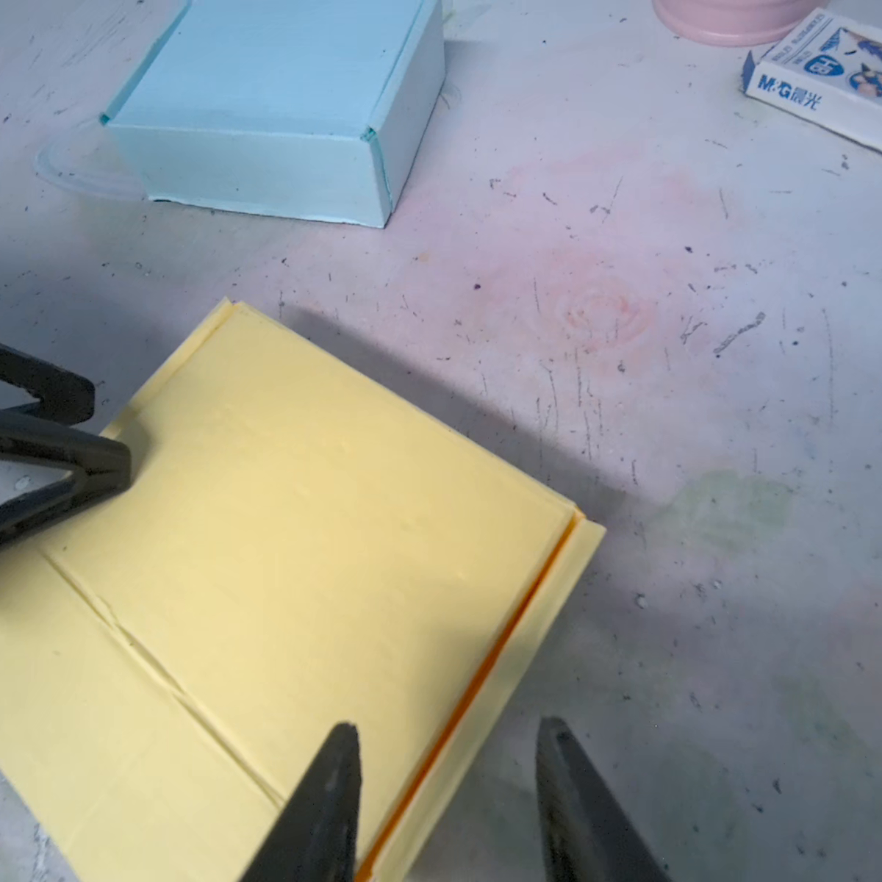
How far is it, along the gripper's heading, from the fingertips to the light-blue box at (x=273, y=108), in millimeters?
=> Around 224 millimeters to go.
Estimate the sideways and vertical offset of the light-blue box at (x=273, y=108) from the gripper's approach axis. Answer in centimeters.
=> It's 7.6 centimeters left and 12.2 centimeters up.
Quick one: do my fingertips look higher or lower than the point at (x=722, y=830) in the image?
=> The fingertips are higher in the image.
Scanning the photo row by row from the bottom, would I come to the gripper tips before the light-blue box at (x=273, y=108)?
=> Yes.
